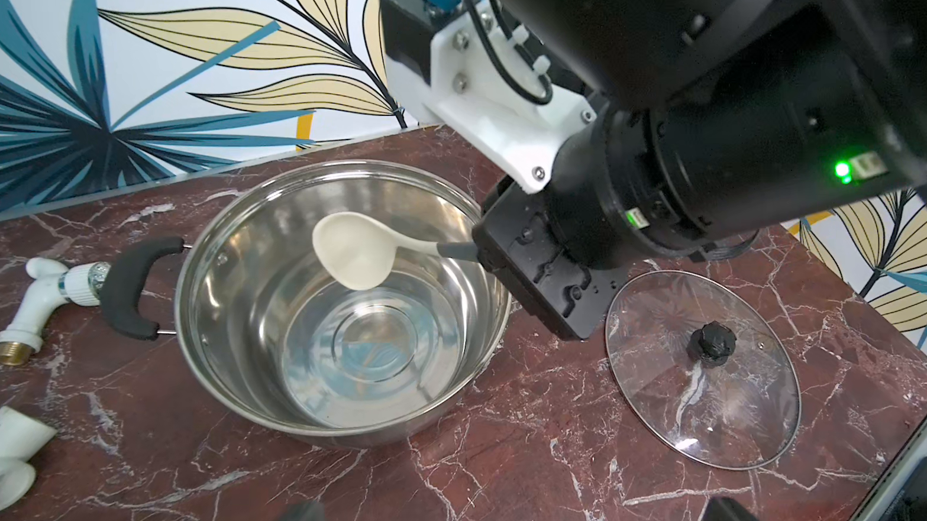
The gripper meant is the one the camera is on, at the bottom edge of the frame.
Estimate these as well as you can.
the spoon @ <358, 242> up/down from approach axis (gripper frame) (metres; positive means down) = 0.05
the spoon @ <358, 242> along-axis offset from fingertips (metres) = 0.30
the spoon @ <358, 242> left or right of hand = left
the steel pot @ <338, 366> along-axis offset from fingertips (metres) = 0.27
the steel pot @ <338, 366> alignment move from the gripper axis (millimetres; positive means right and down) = -178, 161
